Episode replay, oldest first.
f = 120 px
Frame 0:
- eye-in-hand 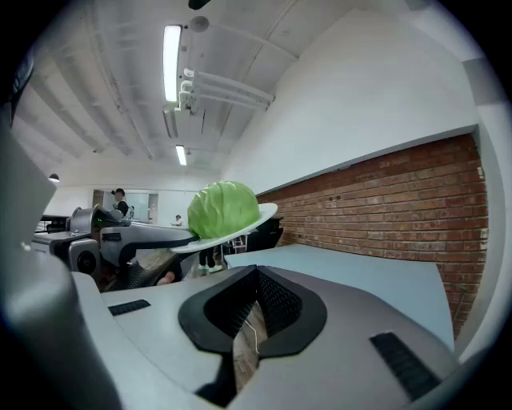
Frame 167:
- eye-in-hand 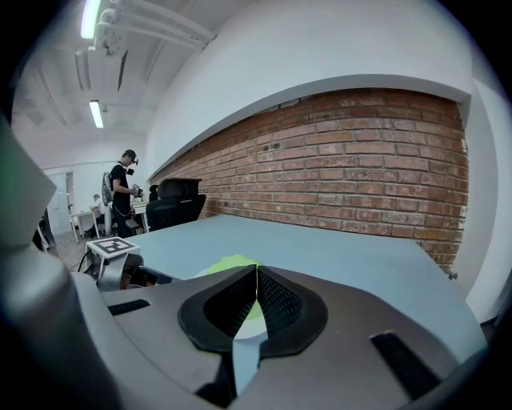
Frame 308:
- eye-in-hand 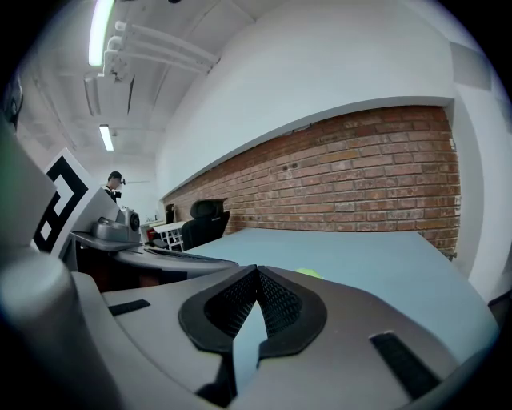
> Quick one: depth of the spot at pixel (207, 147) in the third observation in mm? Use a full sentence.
The z-distance from the camera to the spot at pixel (207, 147) in the third observation is 1116 mm.
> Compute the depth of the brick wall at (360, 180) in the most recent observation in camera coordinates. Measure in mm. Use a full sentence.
The estimated depth of the brick wall at (360, 180) in the most recent observation from the camera is 516 mm.
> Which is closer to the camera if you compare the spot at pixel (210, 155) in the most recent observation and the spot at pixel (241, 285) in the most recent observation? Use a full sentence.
Of the spot at pixel (210, 155) in the most recent observation and the spot at pixel (241, 285) in the most recent observation, the lower depth value goes to the spot at pixel (241, 285) in the most recent observation.
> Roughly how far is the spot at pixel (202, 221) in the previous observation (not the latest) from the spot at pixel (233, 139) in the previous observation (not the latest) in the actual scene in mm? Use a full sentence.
The segment joining the spot at pixel (202, 221) in the previous observation (not the latest) and the spot at pixel (233, 139) in the previous observation (not the latest) has a length of 611 mm.
